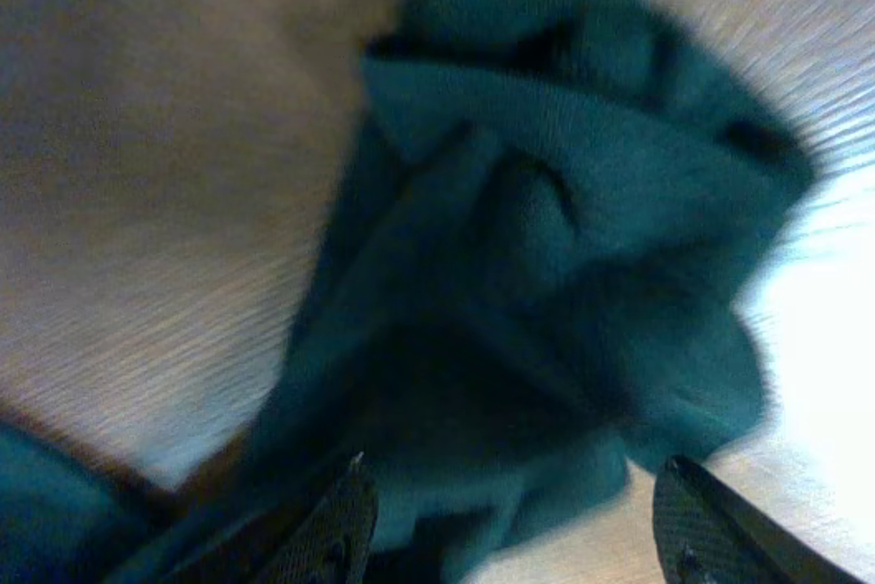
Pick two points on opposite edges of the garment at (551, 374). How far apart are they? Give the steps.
True span ≈ 12.3 cm
Edge pixels: (320, 262), (709, 452)
Span in the image = √((709 − 320)² + (452 − 262)²) = 433 px
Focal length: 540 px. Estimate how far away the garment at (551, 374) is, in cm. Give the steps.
Depth = focal length × true span / span in the image = 540 × 12.3 / 433 = 15.3 cm
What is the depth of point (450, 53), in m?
0.126
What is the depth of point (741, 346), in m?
0.144
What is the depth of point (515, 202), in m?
0.134
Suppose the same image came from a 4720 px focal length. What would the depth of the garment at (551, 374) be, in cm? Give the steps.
Depth = focal length × true span / span in the image = 4720 × 12.3 / 433 = 134.1 cm
